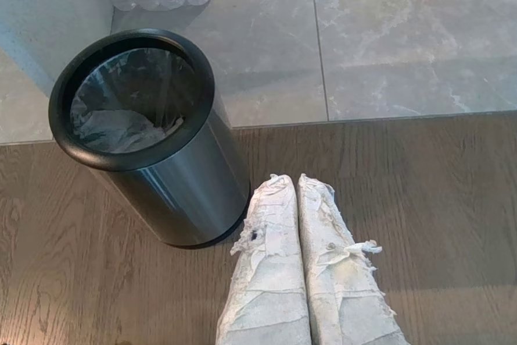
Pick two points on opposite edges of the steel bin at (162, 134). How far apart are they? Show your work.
Real size ≈ 18.5 cm
Endpoints: (114, 187), (214, 78)
Size in the image = sqrt((214 - 114)^2 + (187 - 78)^2) = 148 px
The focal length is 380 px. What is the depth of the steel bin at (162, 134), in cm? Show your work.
Distance = focal length * real size / size in the image = 380 * 18.5 / 148 = 47.5 cm
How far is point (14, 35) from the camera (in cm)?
58.3
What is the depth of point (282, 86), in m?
0.850
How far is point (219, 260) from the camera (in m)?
0.720
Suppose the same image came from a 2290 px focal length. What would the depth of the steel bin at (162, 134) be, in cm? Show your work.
Distance = focal length * real size / size in the image = 2290 * 18.5 / 148 = 286.2 cm
